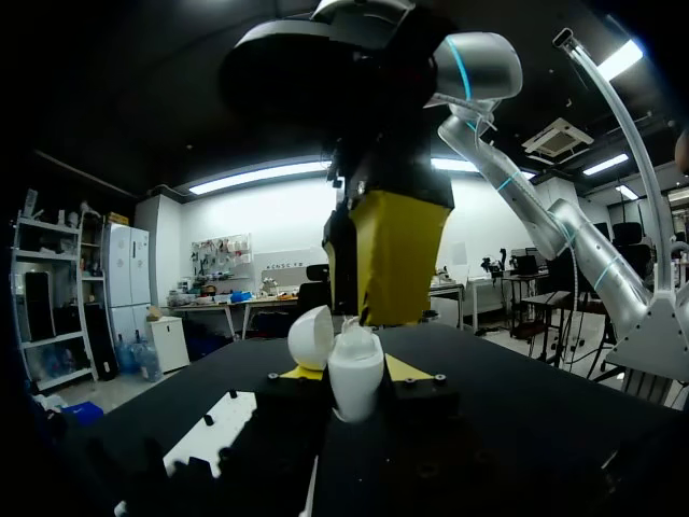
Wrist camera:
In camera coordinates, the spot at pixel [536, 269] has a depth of 2.23 meters.
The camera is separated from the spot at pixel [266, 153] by 2.69 meters.
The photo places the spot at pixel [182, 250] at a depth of 3.05 meters.
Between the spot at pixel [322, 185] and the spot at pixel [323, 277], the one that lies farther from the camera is the spot at pixel [322, 185].
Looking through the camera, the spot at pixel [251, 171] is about 2.65 meters away.
